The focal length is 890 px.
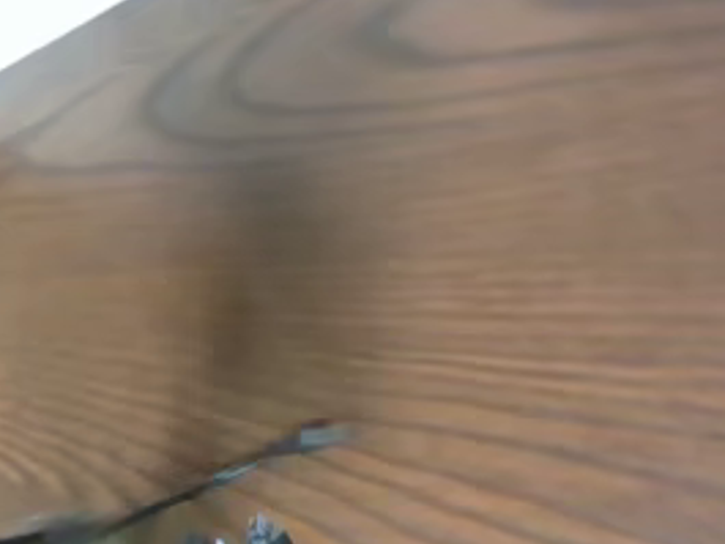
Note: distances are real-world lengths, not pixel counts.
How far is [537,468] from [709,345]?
6.9 cm

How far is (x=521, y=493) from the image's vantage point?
0.320 m

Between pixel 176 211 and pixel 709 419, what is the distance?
320 millimetres

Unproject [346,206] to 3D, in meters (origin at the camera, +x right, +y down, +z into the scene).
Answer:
(-0.009, -0.030, 0.417)

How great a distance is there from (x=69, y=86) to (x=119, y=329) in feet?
0.783

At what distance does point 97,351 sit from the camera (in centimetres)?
53.5

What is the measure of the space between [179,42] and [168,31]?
19mm

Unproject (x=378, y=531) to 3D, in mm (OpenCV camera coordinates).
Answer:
(5, 103, 356)

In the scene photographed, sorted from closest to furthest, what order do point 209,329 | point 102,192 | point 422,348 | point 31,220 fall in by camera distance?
1. point 422,348
2. point 209,329
3. point 102,192
4. point 31,220

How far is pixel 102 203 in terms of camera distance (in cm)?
58.0

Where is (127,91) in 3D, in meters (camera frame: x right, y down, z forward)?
(-0.162, -0.124, 0.593)

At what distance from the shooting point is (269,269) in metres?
0.442

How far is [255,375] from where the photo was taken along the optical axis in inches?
16.95

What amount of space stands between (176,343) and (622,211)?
0.253 meters

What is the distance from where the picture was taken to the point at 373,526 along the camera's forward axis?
1.174ft

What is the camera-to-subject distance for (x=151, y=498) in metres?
0.460

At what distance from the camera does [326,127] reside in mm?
441

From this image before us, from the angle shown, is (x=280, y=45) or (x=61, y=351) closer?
(x=280, y=45)

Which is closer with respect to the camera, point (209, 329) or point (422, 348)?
point (422, 348)

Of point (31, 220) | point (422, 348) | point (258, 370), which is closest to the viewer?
point (422, 348)

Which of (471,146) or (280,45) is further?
(280,45)

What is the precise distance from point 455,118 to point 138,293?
230 mm

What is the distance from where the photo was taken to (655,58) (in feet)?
1.086
